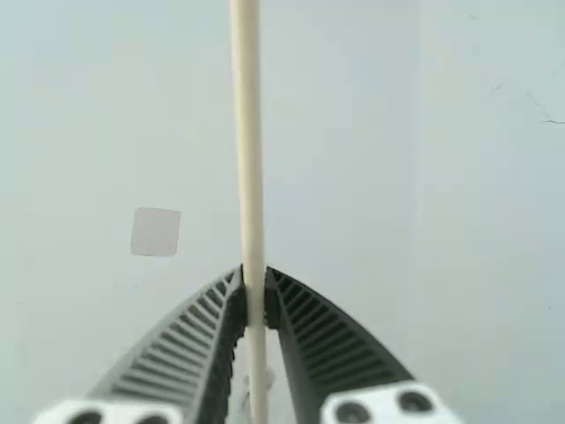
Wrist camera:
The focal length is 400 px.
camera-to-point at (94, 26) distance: 0.521 metres.
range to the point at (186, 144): 0.531 metres.
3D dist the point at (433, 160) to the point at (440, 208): 0.070 metres.
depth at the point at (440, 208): 0.569 metres.
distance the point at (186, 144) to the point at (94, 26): 0.192 metres.
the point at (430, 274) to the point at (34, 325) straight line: 0.538 metres.
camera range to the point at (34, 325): 0.516 metres.
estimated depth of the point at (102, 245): 0.524 metres.
